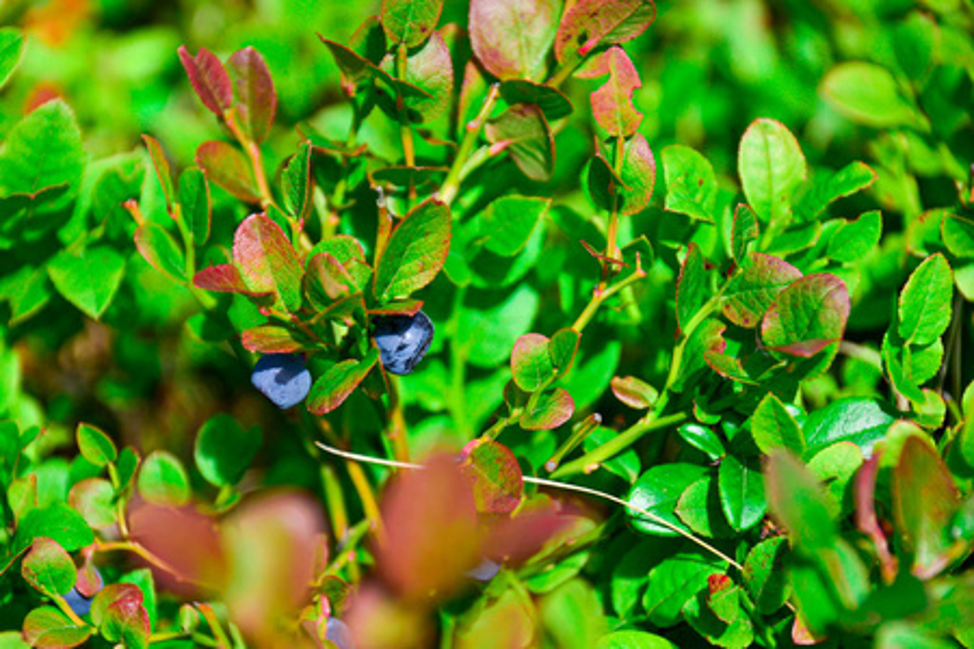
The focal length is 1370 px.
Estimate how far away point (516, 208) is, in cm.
19.2
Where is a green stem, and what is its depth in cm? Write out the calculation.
Position in the image: (620, 442)
Edge pixels: (553, 477), (682, 412)
Span in the image = sqrt((682 - 553)^2 + (477 - 412)^2) = 144 px
Actual span: about 1.9 cm
Depth = focal length * actual span / span in the image = 1370 * 1.9 / 144 = 18.1 cm
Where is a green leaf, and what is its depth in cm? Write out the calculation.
Position in the image: (923, 502)
Edge pixels: (918, 438), (927, 567)
Span in the image = sqrt((927 - 918)^2 + (567 - 438)^2) = 129 px
Actual span: about 1.3 cm
Depth = focal length * actual span / span in the image = 1370 * 1.3 / 129 = 13.8 cm
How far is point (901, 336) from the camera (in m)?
0.177
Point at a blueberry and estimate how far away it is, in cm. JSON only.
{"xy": [403, 340], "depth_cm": 16.7}
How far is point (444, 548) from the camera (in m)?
0.129
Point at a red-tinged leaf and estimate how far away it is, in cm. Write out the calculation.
Position in the image: (429, 533)
Edge pixels: (418, 600), (440, 457)
Span in the image = sqrt((440 - 418)^2 + (600 - 457)^2) = 145 px
Actual span: about 1.4 cm
Depth = focal length * actual span / span in the image = 1370 * 1.4 / 145 = 13.2 cm
